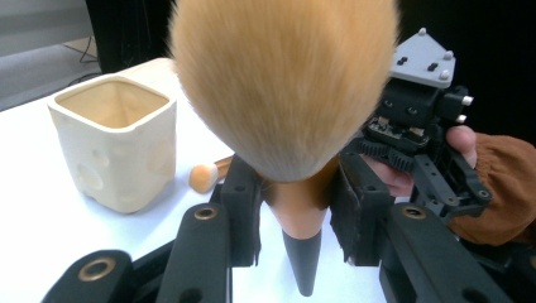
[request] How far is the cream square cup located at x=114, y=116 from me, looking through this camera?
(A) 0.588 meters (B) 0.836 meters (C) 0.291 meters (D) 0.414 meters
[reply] C
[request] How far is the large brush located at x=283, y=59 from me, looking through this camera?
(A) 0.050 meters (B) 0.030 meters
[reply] A
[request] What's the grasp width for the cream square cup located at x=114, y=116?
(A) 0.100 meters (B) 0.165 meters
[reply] A
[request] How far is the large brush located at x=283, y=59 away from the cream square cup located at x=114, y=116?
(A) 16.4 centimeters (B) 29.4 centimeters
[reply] B
